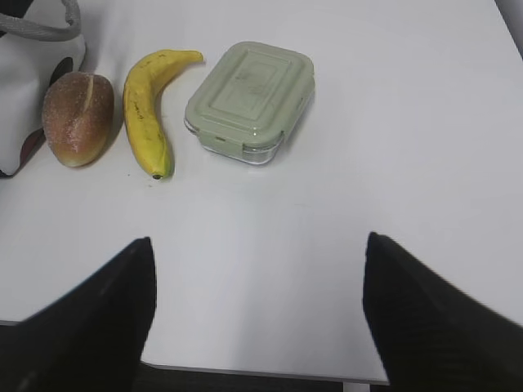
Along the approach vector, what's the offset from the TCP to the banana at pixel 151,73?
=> 370 millimetres
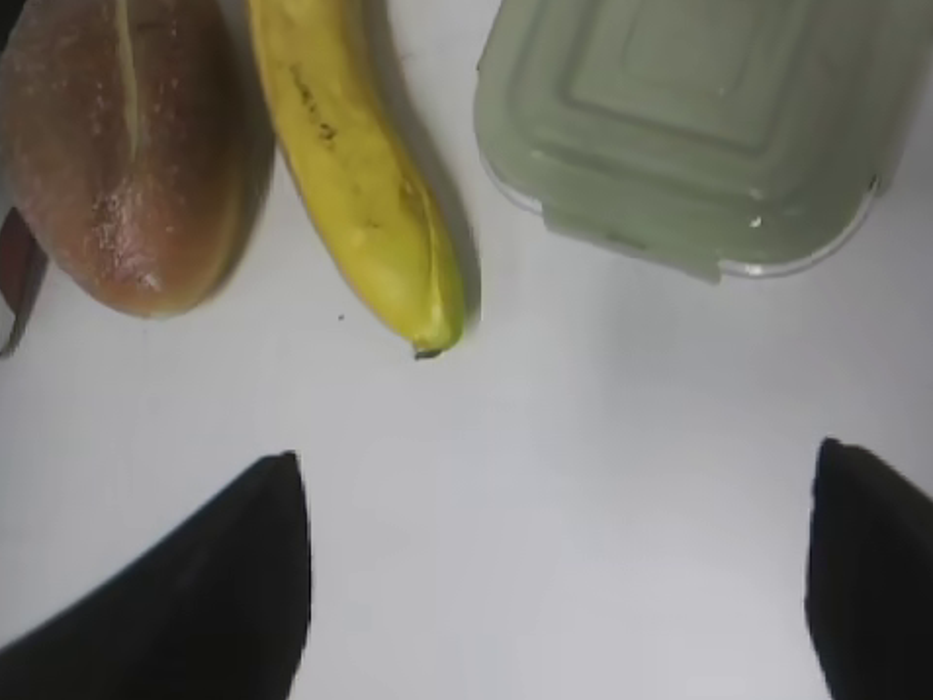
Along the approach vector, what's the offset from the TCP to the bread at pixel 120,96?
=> 168 millimetres
